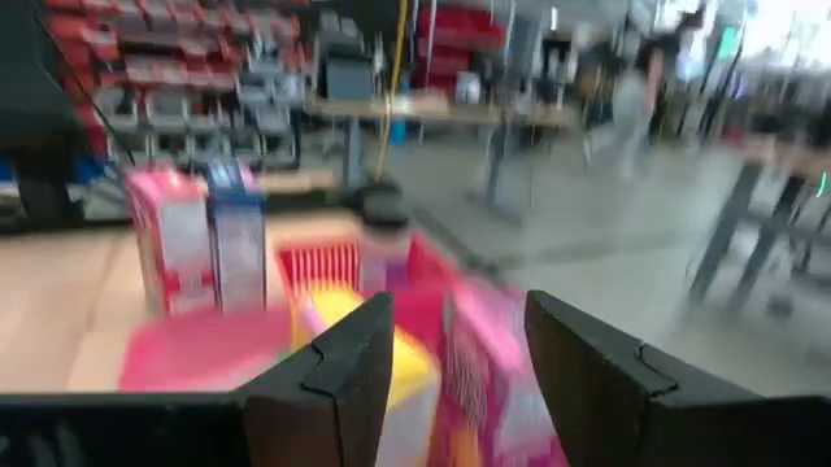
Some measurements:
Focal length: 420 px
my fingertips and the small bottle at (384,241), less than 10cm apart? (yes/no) No.
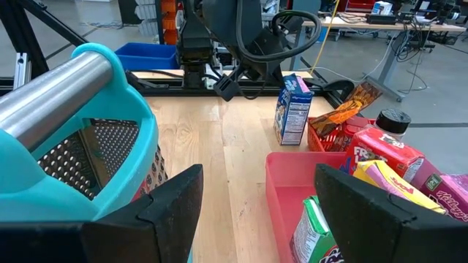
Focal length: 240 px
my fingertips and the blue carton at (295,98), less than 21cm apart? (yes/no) No.
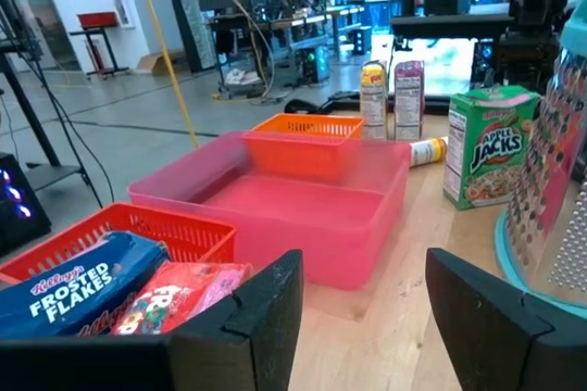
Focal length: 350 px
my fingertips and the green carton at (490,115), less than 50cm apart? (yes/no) Yes.
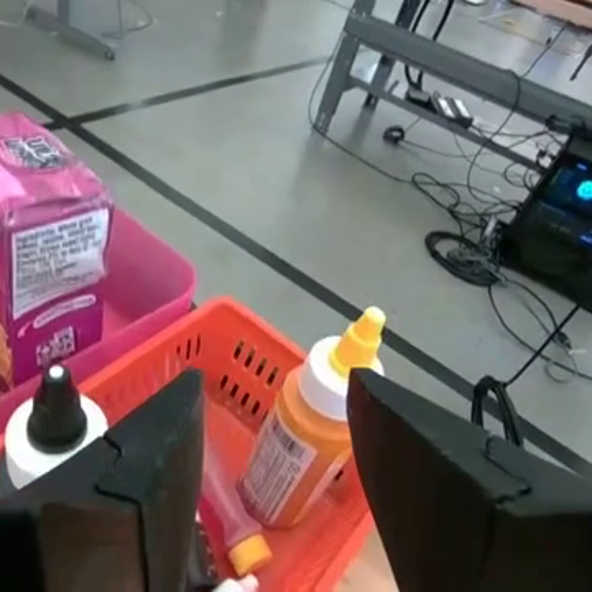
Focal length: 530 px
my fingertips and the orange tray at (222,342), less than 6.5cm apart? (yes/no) No.
